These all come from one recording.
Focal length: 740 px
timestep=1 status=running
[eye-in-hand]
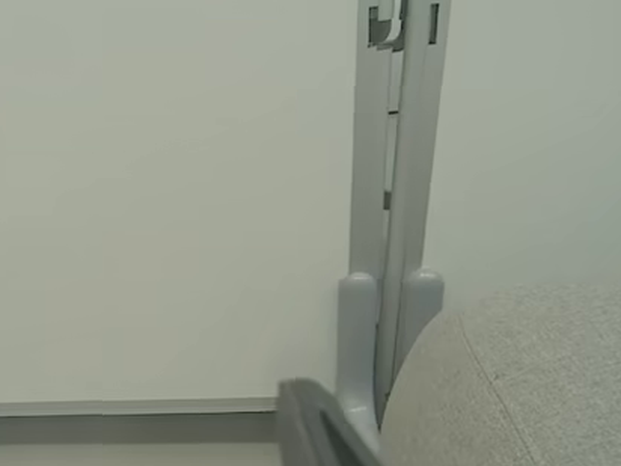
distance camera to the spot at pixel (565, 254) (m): 0.858
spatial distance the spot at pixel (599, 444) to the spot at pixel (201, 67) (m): 0.506
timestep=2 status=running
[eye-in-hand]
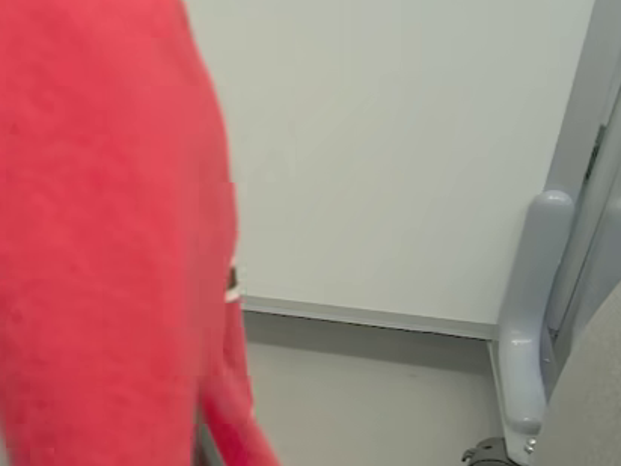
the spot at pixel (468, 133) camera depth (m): 0.799
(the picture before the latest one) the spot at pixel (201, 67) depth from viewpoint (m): 0.752
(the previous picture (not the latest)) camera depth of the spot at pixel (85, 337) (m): 0.835
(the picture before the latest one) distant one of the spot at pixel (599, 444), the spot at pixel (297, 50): spot at pixel (297, 50)
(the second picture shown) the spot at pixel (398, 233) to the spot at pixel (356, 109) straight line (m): 0.141
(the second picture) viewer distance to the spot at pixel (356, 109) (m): 0.796
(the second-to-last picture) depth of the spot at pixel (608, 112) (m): 0.812
